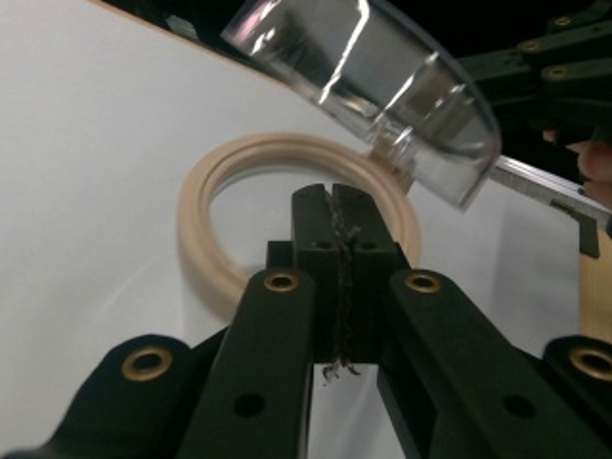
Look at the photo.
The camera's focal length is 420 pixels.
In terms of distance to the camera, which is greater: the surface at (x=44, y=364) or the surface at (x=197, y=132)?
The surface at (x=197, y=132).
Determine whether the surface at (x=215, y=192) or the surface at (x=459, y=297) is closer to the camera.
The surface at (x=459, y=297).
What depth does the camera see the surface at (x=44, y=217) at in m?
About 0.223 metres.
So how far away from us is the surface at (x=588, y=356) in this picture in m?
About 0.063 metres.
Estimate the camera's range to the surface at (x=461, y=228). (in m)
About 0.283 metres.
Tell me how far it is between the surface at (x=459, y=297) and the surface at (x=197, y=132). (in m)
About 0.252 metres.
